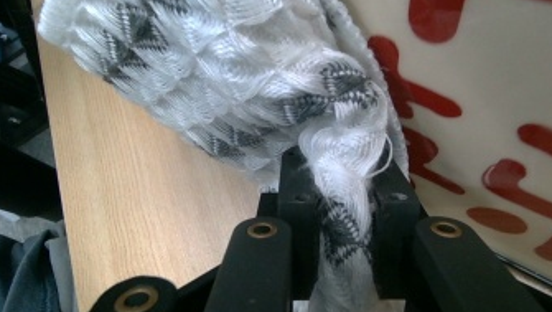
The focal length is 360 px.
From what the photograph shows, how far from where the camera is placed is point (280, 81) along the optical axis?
0.269 feet

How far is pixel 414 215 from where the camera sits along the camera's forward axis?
7.4cm

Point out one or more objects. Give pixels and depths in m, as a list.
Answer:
- bunched cloth (203, 48): 0.082 m

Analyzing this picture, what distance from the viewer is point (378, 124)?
0.08 meters

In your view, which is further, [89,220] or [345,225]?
[89,220]

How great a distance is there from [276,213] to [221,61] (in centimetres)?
3.8

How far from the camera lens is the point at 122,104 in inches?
7.86

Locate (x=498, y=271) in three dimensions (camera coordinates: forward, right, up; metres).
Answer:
(0.057, 0.038, -0.019)

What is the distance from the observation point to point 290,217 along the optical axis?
7.8 cm

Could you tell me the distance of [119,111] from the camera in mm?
200

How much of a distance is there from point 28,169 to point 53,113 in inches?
5.79

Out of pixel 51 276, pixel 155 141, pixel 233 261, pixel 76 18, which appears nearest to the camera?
pixel 233 261

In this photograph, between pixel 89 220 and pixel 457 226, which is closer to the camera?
pixel 457 226

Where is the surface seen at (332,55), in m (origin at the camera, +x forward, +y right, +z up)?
(0.079, 0.013, 0.022)

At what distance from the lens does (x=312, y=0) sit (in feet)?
0.27

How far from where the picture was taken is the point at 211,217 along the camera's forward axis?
0.526 ft

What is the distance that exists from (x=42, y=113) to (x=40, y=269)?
1.22 metres
